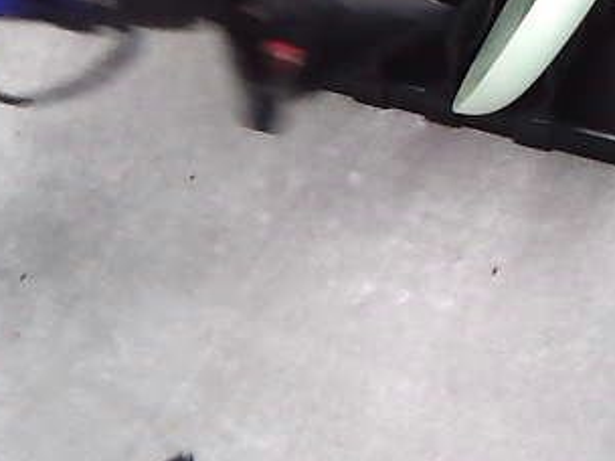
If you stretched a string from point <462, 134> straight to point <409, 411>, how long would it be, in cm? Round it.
19 centimeters
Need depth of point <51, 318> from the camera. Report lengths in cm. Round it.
58 centimeters
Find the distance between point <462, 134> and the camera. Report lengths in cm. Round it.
57 centimeters
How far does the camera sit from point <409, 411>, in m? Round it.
0.48 meters
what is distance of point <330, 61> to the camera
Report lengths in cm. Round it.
42 centimeters
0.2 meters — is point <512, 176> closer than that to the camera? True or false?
false
